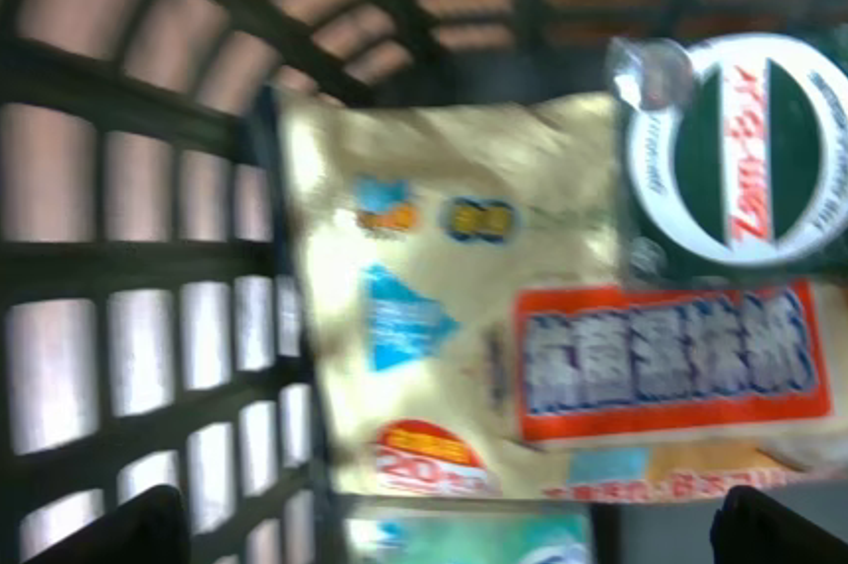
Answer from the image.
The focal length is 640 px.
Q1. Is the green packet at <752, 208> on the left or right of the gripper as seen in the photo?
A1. Right, I think.

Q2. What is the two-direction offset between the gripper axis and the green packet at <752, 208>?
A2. It's 0.079 meters to the right and 0.022 meters up in the gripper's frame.

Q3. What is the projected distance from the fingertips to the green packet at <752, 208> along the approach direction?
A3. 0.085 meters from the fingertips.

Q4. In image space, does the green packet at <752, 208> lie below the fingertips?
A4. No.

